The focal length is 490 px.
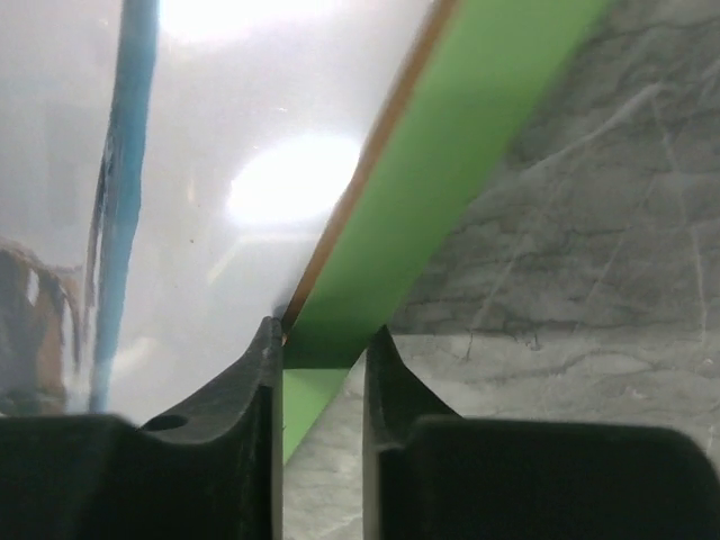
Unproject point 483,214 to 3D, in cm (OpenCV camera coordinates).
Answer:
(3.1, -1.4, 12.3)

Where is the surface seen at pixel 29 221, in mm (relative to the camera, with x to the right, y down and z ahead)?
(-110, -16, 159)

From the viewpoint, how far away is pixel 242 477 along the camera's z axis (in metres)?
0.06

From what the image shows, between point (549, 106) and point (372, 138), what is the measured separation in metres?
0.04

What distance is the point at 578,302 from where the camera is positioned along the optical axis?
0.13 meters

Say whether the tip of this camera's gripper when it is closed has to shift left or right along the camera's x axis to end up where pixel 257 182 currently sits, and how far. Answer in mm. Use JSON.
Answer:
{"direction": "left", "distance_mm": 18}

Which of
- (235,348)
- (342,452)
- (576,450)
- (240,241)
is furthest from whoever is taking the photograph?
(342,452)

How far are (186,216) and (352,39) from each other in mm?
71

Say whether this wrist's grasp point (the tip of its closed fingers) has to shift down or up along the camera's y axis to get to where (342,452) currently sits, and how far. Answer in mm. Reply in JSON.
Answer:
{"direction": "down", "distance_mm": 57}

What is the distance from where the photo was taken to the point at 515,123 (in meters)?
0.10

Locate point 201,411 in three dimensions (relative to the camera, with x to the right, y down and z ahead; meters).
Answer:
(-0.025, 0.023, 0.078)

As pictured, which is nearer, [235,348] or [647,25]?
[647,25]

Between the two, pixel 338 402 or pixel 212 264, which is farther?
pixel 338 402

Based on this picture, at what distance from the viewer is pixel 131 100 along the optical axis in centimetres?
12.2

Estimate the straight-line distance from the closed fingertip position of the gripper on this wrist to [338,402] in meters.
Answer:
0.05

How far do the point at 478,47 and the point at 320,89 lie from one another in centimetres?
3.5

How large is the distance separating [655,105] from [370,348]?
81 millimetres

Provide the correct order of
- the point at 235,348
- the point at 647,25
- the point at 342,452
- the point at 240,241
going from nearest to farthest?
1. the point at 647,25
2. the point at 240,241
3. the point at 235,348
4. the point at 342,452

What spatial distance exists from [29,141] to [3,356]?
0.13 m

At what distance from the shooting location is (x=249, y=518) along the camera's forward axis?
0.219 feet

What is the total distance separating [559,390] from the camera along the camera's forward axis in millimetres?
149

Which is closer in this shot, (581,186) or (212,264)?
(581,186)

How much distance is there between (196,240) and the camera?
144 mm

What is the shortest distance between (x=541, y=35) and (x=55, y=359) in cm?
21.8

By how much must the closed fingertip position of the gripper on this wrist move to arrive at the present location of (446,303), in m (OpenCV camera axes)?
(0.033, -0.008, -0.007)

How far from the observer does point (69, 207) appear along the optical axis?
15.1 centimetres

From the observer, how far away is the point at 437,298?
14.2 centimetres
